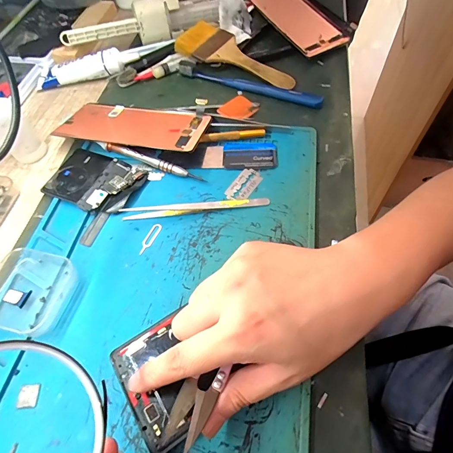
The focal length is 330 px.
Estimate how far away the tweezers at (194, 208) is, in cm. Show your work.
Edge pixels: (118, 211), (268, 199)
Real size parallel to the image plane ≈ 13.9 cm
Size in pixels = √((268 - 118)² + (211 - 199)²) = 150 px
Distance from the camera = focal length · real size / size in pixels = 330 · 13.9 / 150 = 30.6 cm
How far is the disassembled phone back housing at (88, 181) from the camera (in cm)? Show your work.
Edge pixels: (41, 191), (147, 172)
Real size parallel to the image plane ≈ 10.6 cm
Size in pixels = √((147 - 41)² + (191 - 172)²) = 108 px
Distance from the camera = focal length · real size / size in pixels = 330 · 10.6 / 108 = 32.4 cm
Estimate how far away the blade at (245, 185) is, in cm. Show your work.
Edge pixels: (253, 169), (228, 199)
Real size parallel to the image plane ≈ 3.7 cm
Size in pixels = √((253 - 228)² + (199 - 169)²) = 39 px
Distance from the camera = focal length · real size / size in pixels = 330 · 3.7 / 39 = 31.3 cm
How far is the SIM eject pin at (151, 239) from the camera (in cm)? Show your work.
Edge pixels: (159, 224), (139, 254)
Real size parallel to the image plane ≈ 3.3 cm
Size in pixels = √((159 - 139)² + (254 - 224)²) = 36 px
Distance from the camera = focal length · real size / size in pixels = 330 · 3.3 / 36 = 30.2 cm
